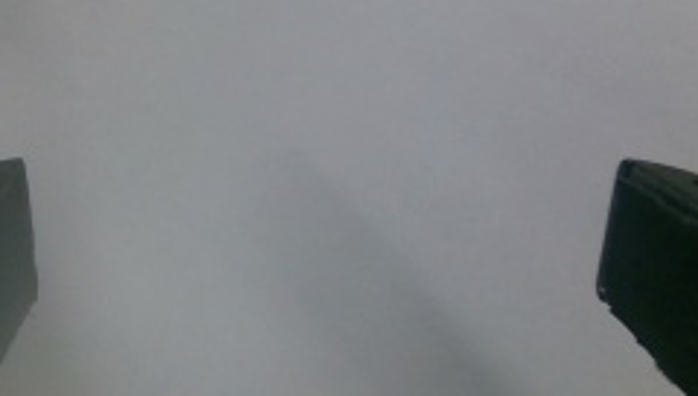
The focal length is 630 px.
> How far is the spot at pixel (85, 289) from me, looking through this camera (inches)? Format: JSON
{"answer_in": 6.7}
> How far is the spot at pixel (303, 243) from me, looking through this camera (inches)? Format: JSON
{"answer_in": 6.8}
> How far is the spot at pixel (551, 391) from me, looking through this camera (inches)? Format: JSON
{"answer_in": 5.9}
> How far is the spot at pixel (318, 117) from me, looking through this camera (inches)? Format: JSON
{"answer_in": 7.6}
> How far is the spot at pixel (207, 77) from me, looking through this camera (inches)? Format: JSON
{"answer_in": 8.0}
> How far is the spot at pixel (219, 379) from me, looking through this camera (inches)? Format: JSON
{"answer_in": 6.1}
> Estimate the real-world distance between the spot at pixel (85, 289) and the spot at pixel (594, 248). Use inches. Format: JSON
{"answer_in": 5.2}
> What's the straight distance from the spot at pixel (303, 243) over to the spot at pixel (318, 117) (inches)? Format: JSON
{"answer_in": 1.6}
